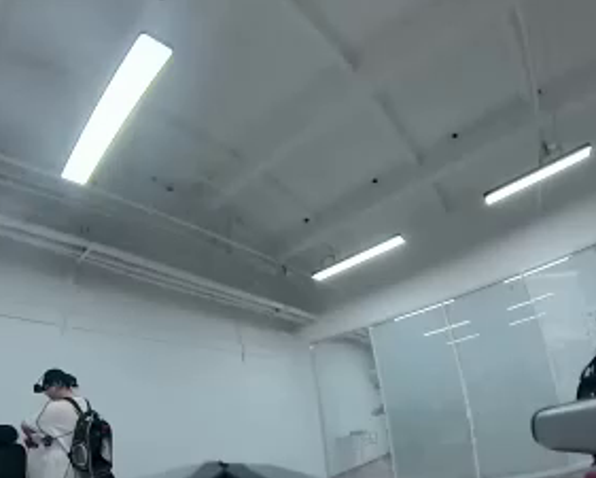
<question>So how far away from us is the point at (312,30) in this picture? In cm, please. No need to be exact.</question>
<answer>234 centimetres</answer>
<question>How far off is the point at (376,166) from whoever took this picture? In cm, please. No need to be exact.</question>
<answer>388 centimetres</answer>
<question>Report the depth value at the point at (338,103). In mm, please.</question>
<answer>2791 millimetres</answer>
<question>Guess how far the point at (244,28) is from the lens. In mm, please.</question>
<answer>2289 millimetres</answer>
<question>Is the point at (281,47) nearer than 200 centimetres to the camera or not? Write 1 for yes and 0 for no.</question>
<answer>0</answer>
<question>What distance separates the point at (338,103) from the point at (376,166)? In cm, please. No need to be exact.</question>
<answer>126 centimetres</answer>
